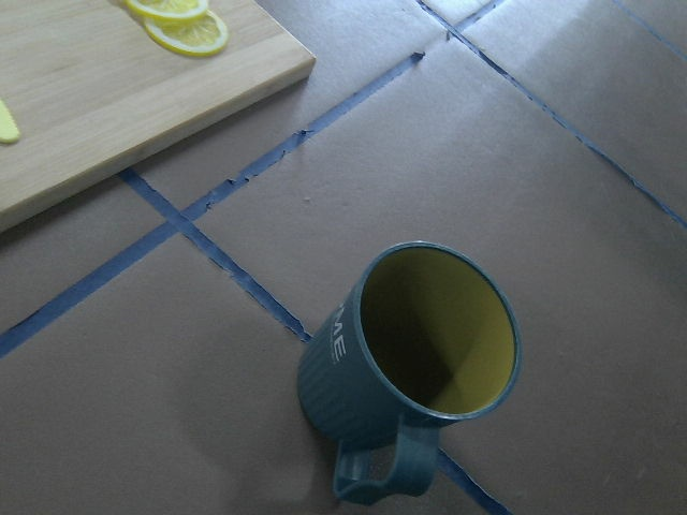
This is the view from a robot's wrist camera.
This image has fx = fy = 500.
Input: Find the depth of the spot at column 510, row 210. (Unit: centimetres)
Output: 42.7 centimetres
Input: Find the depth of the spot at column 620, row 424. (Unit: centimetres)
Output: 35.3 centimetres
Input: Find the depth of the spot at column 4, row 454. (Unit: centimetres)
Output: 21.7 centimetres
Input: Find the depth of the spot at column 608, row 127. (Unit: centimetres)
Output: 56.6 centimetres
